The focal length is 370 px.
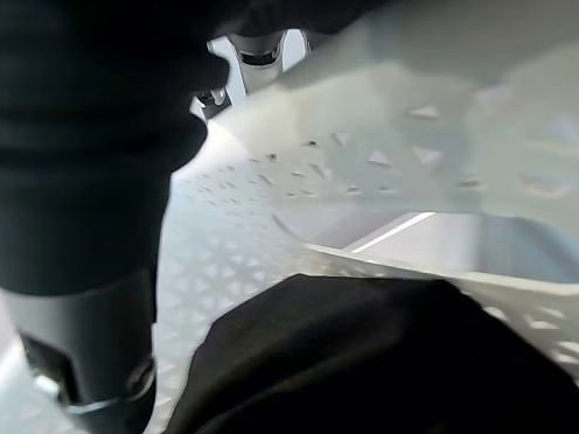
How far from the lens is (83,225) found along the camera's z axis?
69 millimetres

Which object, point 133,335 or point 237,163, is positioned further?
point 237,163

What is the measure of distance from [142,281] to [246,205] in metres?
0.13

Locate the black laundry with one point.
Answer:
[379,394]

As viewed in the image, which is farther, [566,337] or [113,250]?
[566,337]

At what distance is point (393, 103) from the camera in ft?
0.34

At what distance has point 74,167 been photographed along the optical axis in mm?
62

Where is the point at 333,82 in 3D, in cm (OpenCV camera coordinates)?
(1.3, -4.0, 11.2)

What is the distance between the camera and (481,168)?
0.10 metres

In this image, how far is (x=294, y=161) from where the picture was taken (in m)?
0.14

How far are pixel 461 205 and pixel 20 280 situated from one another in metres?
0.11

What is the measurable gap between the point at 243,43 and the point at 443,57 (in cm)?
7.4

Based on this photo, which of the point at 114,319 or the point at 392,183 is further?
the point at 392,183

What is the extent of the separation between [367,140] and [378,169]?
0.42 inches

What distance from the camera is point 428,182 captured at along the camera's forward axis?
0.363 ft

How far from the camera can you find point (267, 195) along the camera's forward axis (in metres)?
0.17

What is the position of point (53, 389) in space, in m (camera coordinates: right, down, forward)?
(-0.060, 0.044, 0.094)

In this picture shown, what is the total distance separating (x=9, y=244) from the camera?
68 millimetres
